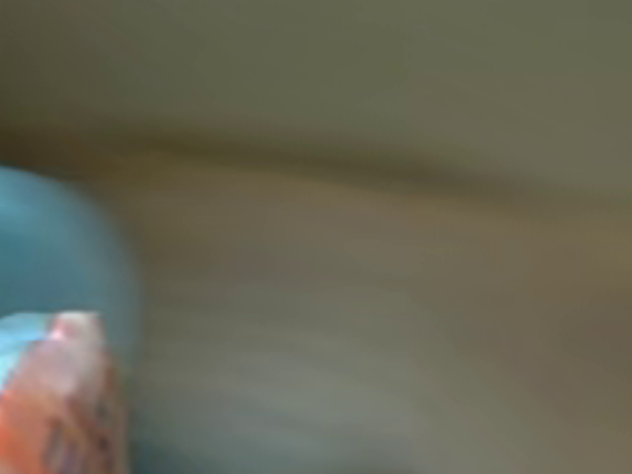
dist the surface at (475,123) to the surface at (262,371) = 0.20 m
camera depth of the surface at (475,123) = 0.55 m
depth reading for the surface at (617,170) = 0.54 m
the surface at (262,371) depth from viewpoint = 0.55 m
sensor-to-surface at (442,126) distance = 0.56 m
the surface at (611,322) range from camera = 0.51 m
